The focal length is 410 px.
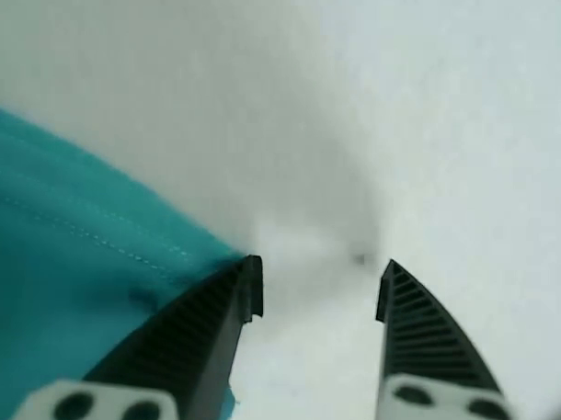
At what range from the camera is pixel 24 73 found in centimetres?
11.1

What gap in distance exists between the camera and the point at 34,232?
0.407ft

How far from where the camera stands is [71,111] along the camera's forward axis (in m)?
0.115

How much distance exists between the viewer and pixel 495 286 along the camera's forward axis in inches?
5.36

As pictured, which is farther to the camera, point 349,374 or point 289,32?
point 349,374

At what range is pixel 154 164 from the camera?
12.0 cm

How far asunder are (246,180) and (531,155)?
0.284ft

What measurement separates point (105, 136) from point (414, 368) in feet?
0.322

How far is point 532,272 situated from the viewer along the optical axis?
0.136 meters

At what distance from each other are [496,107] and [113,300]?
5.13 inches

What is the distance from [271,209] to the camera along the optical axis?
0.410ft

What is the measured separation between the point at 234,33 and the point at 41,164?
65 mm

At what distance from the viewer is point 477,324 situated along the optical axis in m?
0.140

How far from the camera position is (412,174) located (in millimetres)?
125

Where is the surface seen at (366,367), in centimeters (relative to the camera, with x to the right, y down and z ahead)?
(2.9, 5.4, 14.1)

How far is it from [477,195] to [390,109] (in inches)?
1.53

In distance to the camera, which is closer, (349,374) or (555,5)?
(555,5)

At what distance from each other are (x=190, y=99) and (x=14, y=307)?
85 millimetres

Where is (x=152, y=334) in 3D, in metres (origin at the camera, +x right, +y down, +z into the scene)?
(-0.030, 0.029, 0.096)

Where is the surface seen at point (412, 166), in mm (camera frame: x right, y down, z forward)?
(40, -13, 124)

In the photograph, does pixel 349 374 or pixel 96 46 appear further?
pixel 349 374
